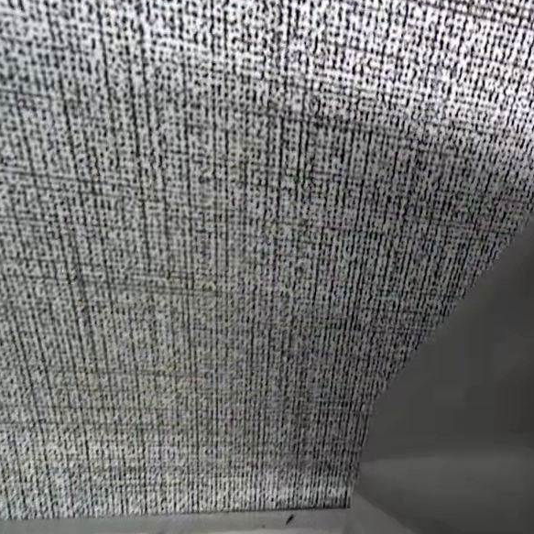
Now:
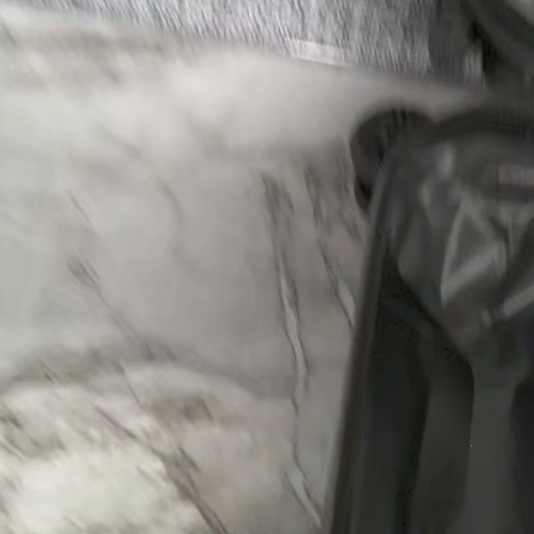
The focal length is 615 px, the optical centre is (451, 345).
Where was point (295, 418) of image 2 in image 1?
out of view
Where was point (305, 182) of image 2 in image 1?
out of view
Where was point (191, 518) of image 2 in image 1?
out of view
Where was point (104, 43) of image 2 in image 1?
out of view
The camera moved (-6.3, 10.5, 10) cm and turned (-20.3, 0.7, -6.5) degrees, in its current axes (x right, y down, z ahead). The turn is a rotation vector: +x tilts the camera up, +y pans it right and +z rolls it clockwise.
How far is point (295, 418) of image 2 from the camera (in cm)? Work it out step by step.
In image 1: out of view, so can't triangulate
Depth ~ 28.9 cm
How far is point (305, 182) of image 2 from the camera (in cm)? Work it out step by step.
In image 1: out of view, so can't triangulate
Depth ~ 33.7 cm
